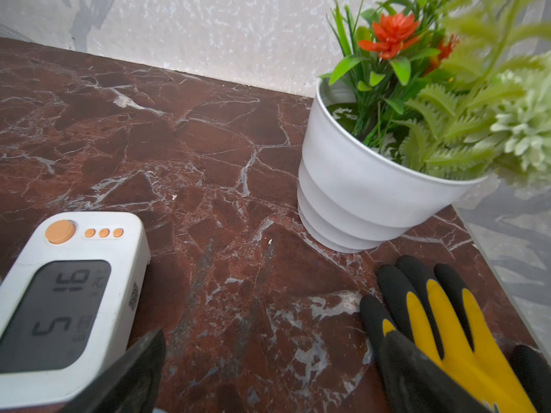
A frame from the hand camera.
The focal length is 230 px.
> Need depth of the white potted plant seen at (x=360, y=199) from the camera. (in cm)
Approximately 15.6 cm.
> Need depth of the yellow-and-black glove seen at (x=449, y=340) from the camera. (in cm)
Approximately 17.1 cm.
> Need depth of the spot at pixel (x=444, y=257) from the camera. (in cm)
Approximately 25.4 cm.
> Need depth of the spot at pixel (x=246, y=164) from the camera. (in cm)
Approximately 27.4 cm.
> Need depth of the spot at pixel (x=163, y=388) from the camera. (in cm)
Approximately 14.2 cm.
